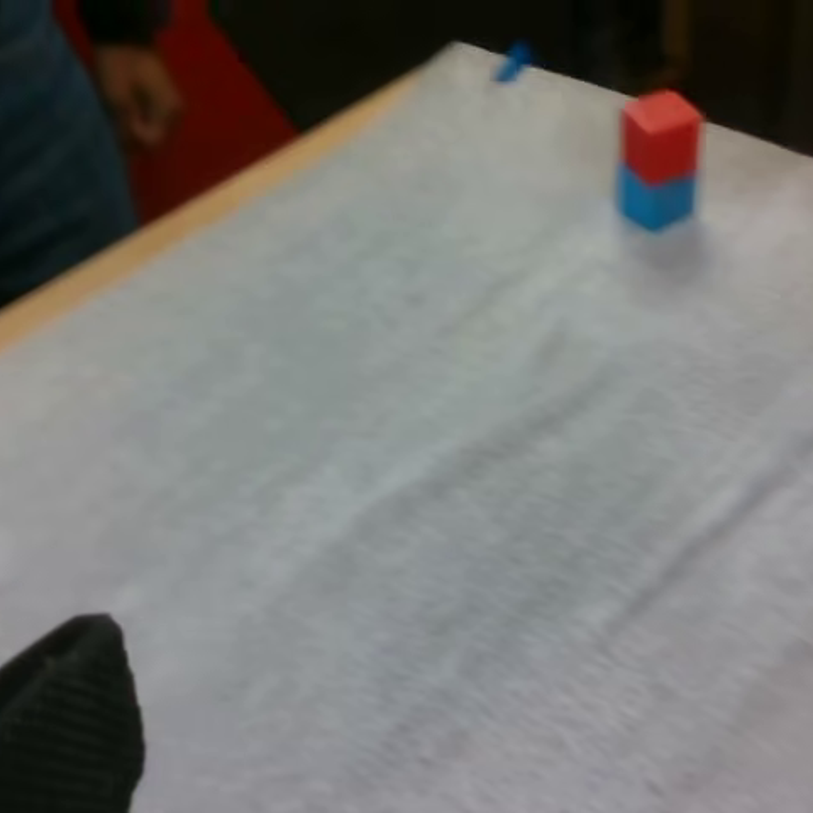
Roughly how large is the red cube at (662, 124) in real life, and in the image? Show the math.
Real span ≈ 5.9 cm
Edge pixels: (662, 92), (662, 182)
Span in the image = 182 - 92 = 90 px
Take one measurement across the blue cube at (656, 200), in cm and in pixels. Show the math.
Real span ≈ 5.2 cm
Edge pixels: (619, 193), (694, 207)
Span in the image = √((694 - 619)² + (207 - 193)²) = 76 px
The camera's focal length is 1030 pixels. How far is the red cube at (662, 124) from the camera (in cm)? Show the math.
Depth = focal length × real span / span in the image = 1030 × 5.9 / 90 = 67.5 cm
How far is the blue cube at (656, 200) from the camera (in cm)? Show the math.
Depth = focal length × real span / span in the image = 1030 × 5.2 / 76 = 70.5 cm
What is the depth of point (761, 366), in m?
0.606
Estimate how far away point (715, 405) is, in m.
0.587
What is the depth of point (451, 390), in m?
0.621
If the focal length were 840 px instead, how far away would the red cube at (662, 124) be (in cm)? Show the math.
Depth = focal length × real span / span in the image = 840 × 5.9 / 90 = 55.1 cm
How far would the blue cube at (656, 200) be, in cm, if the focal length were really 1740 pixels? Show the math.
Depth = focal length × real span / span in the image = 1740 × 5.2 / 76 = 119.1 cm
